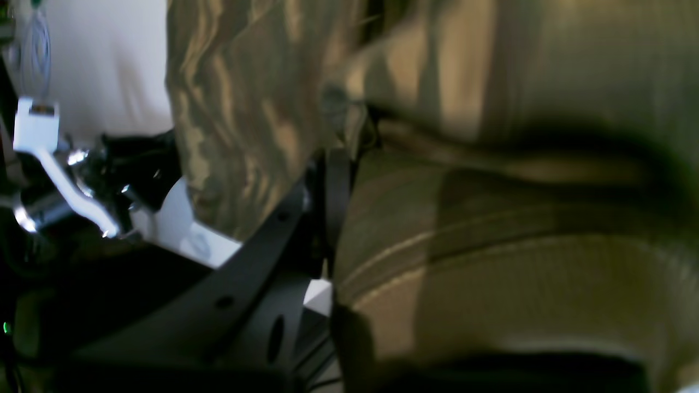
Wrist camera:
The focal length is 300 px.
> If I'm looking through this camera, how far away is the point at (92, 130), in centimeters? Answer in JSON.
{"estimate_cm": 48.7}
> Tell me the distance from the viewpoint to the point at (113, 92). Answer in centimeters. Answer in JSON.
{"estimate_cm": 42.4}
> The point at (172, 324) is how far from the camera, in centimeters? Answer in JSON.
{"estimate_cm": 5.2}
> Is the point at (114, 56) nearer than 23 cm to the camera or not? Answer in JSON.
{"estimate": false}
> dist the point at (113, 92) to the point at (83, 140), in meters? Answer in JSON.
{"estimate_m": 0.167}
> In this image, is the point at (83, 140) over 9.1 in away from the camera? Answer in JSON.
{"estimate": true}
